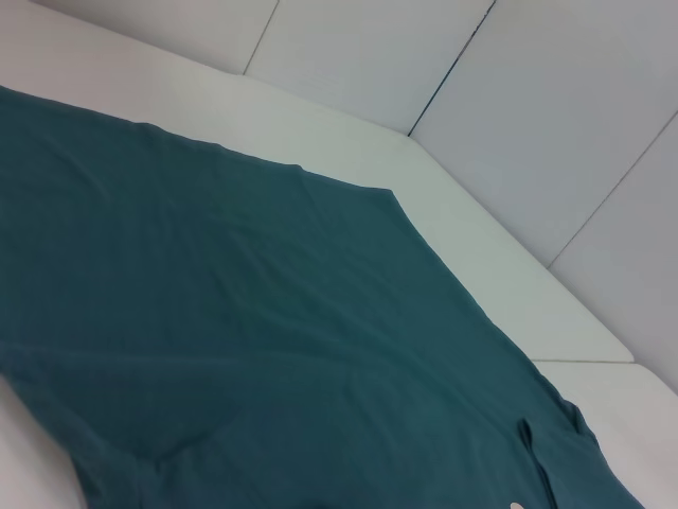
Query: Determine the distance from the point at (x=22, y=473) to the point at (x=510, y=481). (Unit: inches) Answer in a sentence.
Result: A straight line from the point at (x=22, y=473) to the point at (x=510, y=481) would be 13.5 inches long.
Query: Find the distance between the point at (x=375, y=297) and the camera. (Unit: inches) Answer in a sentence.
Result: The estimated depth of the point at (x=375, y=297) from the camera is 24.5 inches.
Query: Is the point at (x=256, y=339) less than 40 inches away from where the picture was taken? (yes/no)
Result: Yes
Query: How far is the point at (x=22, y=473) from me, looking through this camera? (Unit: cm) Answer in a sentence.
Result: The z-distance from the camera to the point at (x=22, y=473) is 29.8 centimeters.
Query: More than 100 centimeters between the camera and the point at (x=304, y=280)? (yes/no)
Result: No
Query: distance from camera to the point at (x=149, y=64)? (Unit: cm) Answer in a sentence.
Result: The distance from the camera to the point at (x=149, y=64) is 82.7 centimeters.
